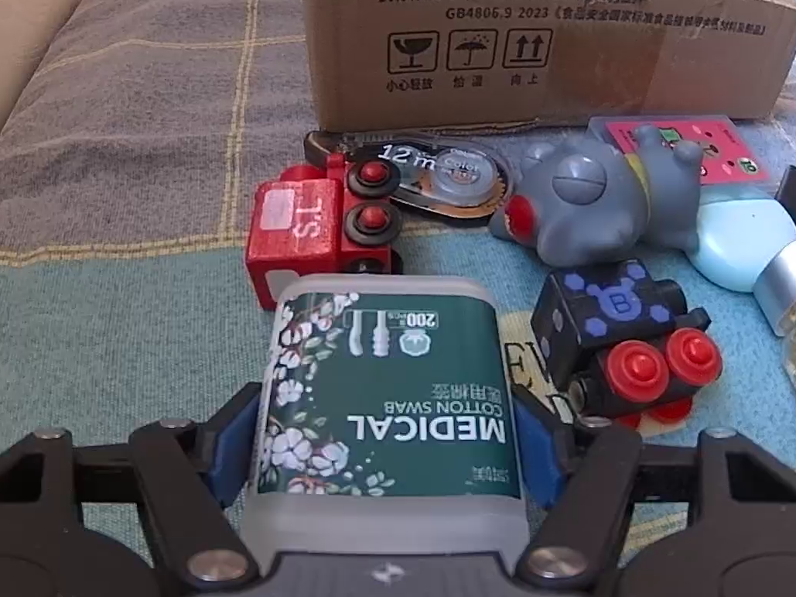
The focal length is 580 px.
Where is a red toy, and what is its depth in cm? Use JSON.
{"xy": [331, 218], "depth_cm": 18.5}
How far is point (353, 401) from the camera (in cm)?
12.4
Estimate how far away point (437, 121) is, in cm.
24.6
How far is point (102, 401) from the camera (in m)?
0.169
